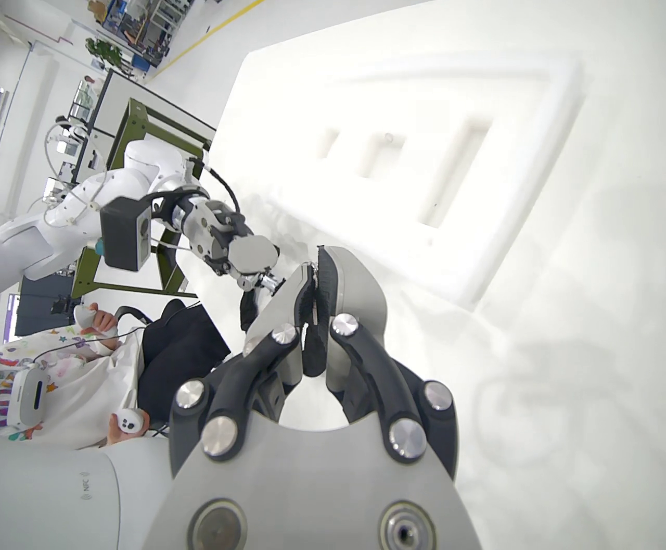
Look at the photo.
Depth to point (x=373, y=311), please.

86 mm.

Depth to point (x=456, y=342), please.

222 mm.

Depth to point (x=476, y=324), please.

212 mm.

Depth to point (x=408, y=179), please.

240 mm.

Depth to point (x=275, y=269), please.

413 mm.

Depth to point (x=83, y=103), please.

4328 mm.

How far away does point (x=523, y=131) sit from the point where this was shot?

176 mm.

